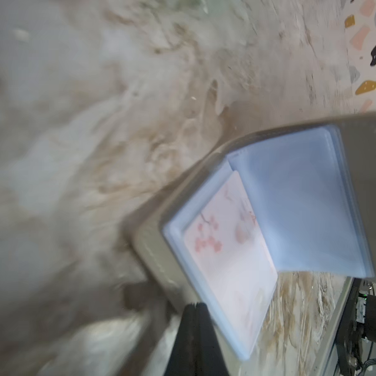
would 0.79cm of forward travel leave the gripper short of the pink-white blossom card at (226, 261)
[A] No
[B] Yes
[B]

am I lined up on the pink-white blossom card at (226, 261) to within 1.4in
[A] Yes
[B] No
[A]

